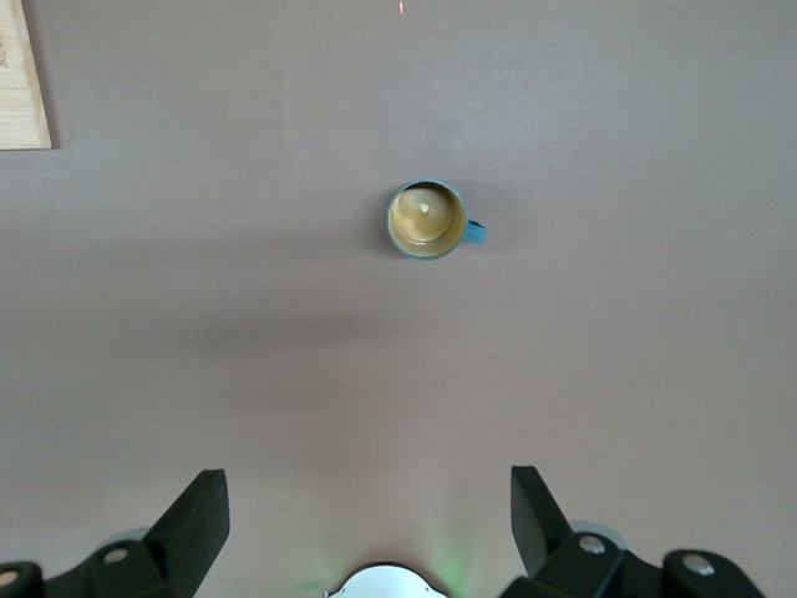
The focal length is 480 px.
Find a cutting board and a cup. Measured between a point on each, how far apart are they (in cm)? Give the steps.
Cutting board: pixel (23, 121), depth ≈ 56.0 cm
Cup: pixel (427, 218), depth ≈ 57.9 cm
Offset in the image plane ≈ 48.8 cm
Depth offset = 57.9 - 56.0 = 1.9 cm
Distance = √(offset in the image plane² + depth offset²) = √(48.8² + 1.9²) = 48.8 cm
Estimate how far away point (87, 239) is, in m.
0.598
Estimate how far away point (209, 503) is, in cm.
13.7
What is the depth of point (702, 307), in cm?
60.3
